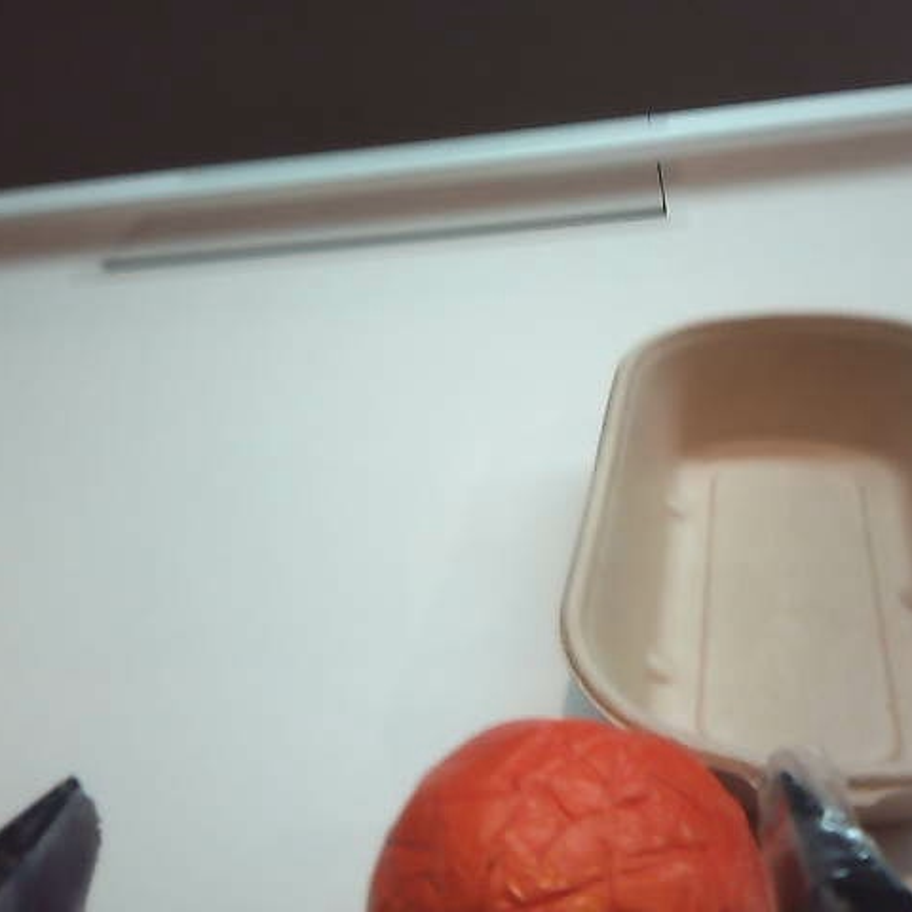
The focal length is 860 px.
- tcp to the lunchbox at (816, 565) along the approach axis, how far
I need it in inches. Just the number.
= 6.1
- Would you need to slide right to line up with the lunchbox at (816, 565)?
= Yep.
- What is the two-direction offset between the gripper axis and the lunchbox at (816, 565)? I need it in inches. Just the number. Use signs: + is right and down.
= (3.9, 3.6)
